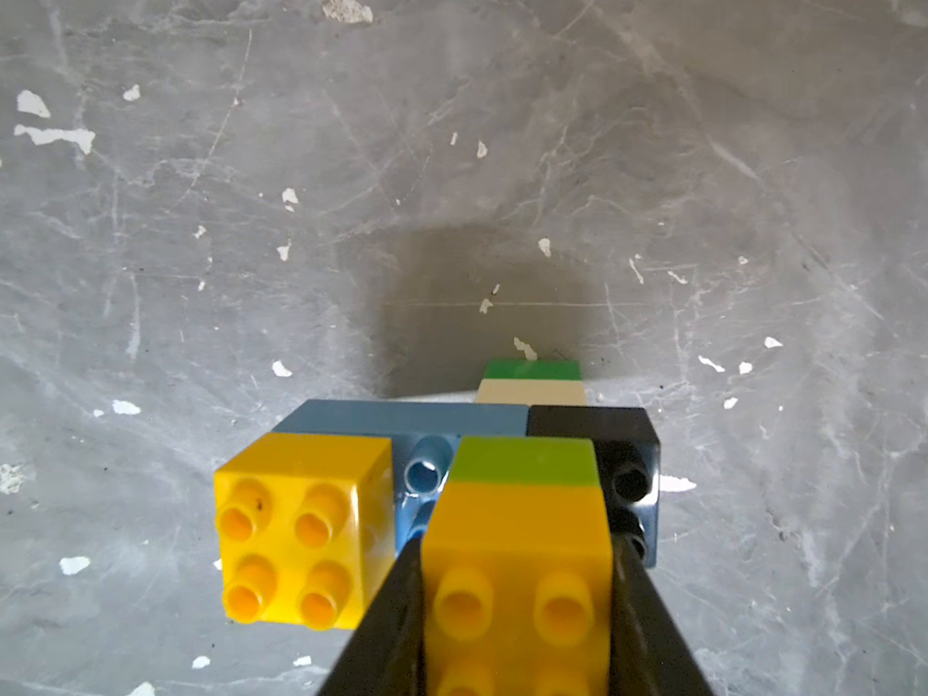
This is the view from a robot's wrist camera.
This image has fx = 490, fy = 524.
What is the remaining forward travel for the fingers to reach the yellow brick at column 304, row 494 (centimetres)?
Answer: 0.6
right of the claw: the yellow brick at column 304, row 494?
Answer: No
